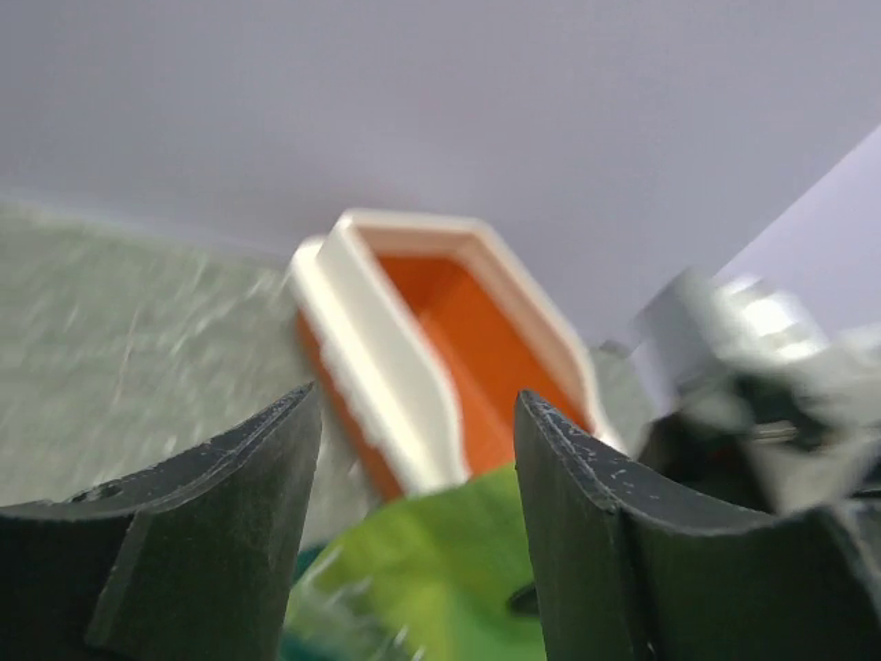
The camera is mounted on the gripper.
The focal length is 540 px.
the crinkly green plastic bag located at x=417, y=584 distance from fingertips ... 0.145m.
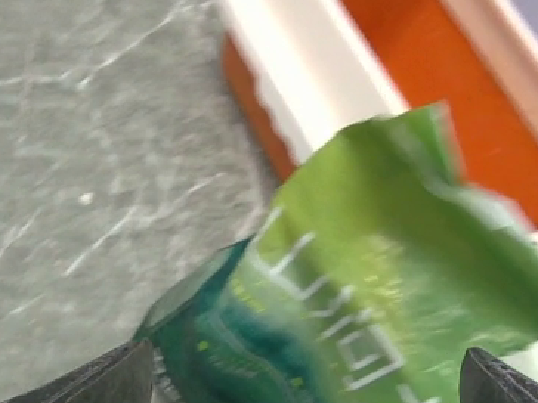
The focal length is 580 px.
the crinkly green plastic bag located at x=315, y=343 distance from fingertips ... 0.143m.
